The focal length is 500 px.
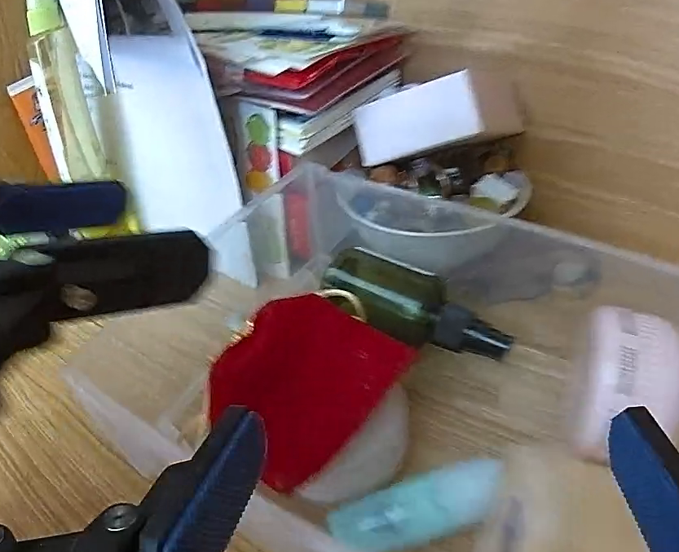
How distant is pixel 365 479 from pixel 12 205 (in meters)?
0.165

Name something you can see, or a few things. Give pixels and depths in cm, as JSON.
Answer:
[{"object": "pale green tube", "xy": [419, 505], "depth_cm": 17.4}]

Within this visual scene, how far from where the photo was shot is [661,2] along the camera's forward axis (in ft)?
0.641

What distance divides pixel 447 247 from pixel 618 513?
0.151m

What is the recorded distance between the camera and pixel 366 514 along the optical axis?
178 millimetres

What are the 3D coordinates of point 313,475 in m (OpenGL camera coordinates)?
(-0.011, -0.068, -0.164)

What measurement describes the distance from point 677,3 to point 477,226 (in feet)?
0.544

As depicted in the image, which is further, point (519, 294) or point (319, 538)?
point (519, 294)

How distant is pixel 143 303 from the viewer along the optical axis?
0.370 ft

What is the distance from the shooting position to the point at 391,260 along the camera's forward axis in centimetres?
24.6

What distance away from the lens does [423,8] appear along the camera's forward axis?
0.280 metres

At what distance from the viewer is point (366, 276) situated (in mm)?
237

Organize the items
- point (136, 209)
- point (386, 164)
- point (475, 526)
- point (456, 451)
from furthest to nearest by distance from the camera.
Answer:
point (136, 209)
point (386, 164)
point (456, 451)
point (475, 526)

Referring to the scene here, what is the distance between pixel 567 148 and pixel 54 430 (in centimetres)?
34.1

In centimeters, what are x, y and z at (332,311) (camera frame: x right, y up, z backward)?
(-0.3, -1.5, -21.2)

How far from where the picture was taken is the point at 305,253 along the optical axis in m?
0.282

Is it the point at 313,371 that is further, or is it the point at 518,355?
the point at 518,355

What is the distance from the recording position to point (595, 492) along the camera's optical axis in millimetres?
119
